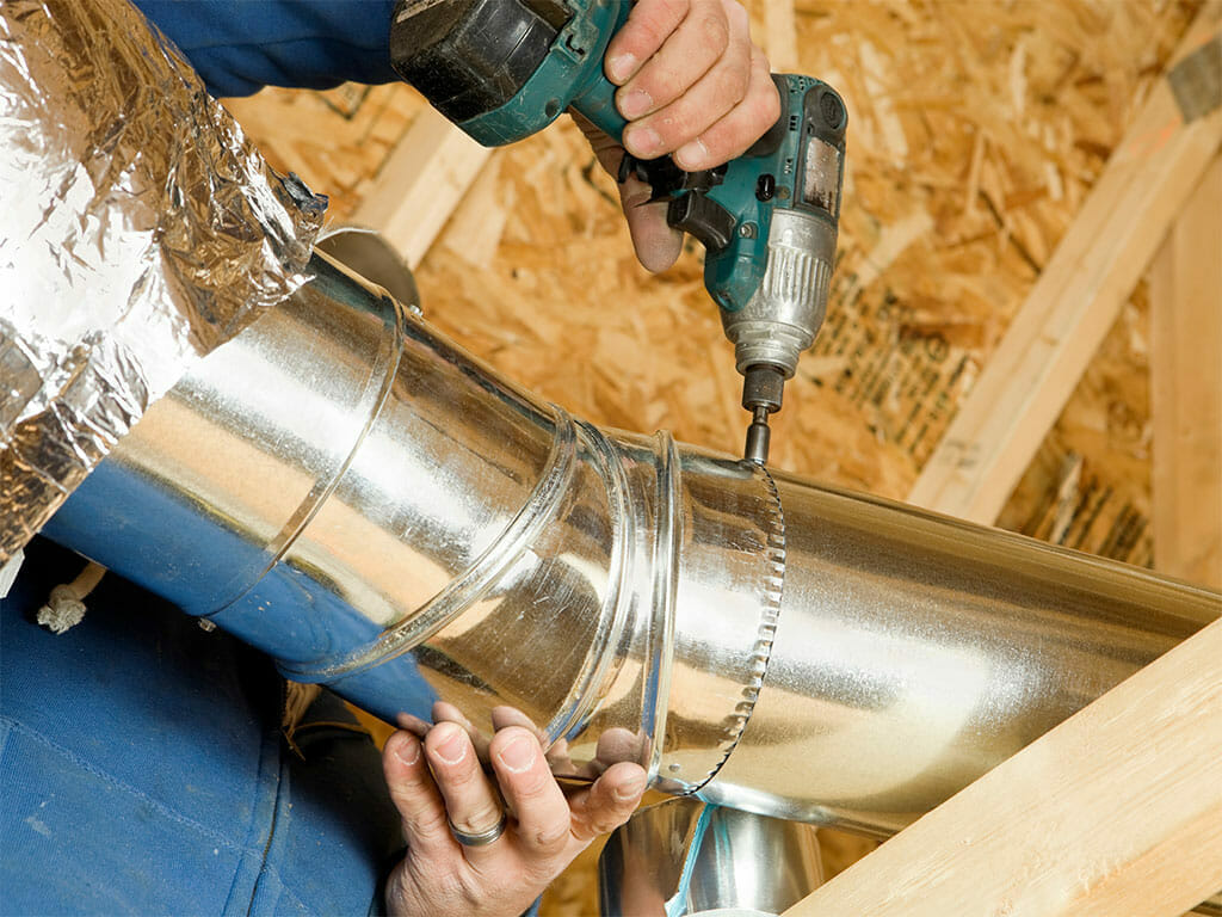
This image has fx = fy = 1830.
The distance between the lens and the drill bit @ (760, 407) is 91.8 centimeters.
